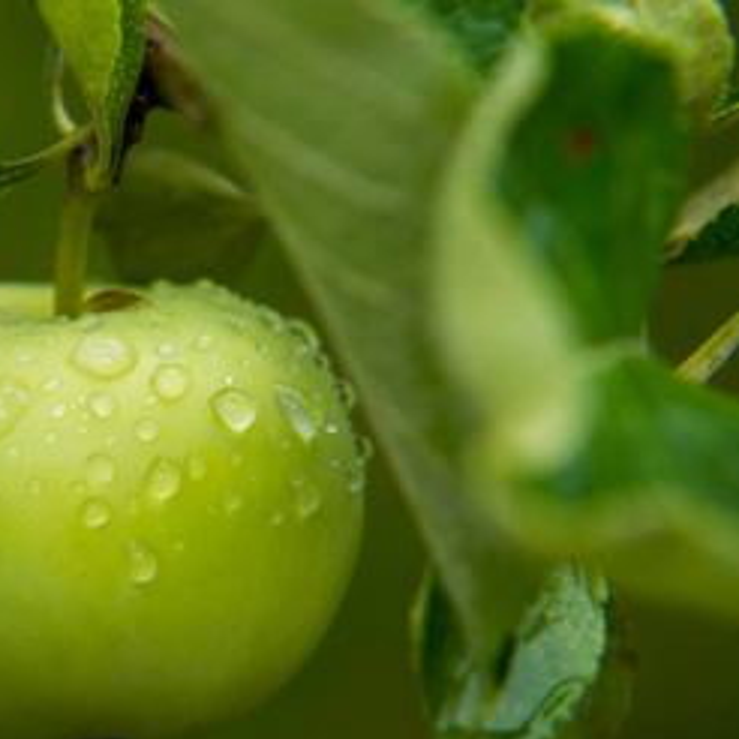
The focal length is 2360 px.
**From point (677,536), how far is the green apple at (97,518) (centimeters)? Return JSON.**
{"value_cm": 9.7}

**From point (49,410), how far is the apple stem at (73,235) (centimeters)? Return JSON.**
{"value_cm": 3.0}

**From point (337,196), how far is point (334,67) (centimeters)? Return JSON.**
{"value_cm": 1.1}

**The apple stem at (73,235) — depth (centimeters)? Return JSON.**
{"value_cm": 27.8}

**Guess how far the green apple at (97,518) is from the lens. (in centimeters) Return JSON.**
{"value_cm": 25.4}

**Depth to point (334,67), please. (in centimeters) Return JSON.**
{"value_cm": 19.1}

